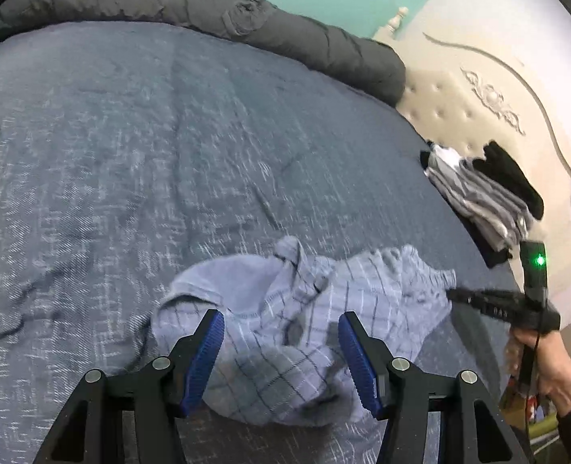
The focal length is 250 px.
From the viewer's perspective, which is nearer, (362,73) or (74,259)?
(74,259)

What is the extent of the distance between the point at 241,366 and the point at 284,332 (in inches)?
1.57

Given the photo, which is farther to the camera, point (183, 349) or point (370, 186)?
point (370, 186)

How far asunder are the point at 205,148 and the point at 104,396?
0.245m

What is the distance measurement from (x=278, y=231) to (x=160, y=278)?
11.7 centimetres

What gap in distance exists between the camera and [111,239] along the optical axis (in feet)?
0.483

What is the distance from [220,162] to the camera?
24.5 centimetres

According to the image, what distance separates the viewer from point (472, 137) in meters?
0.699

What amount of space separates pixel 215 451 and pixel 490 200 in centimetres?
67.3

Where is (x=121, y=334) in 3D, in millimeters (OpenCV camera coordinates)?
(-101, 61, 119)

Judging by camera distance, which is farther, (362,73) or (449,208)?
(362,73)

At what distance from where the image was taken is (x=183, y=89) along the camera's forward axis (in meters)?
0.302

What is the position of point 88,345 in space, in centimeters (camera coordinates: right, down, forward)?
(-11.9, 6.6, 10.3)

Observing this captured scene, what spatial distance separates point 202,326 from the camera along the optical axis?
9.4 centimetres

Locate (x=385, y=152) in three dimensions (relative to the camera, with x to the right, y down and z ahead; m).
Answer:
(0.243, -0.197, 0.554)

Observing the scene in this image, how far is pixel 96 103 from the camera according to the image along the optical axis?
0.658ft

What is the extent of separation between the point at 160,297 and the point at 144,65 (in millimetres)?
393

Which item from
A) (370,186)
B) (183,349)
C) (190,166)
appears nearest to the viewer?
(183,349)

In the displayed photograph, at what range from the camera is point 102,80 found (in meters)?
0.228

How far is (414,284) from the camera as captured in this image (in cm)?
24.2

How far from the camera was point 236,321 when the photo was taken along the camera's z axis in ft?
0.468

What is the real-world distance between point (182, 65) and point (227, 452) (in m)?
0.533

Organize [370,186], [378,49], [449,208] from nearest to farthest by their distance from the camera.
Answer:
[370,186] < [449,208] < [378,49]
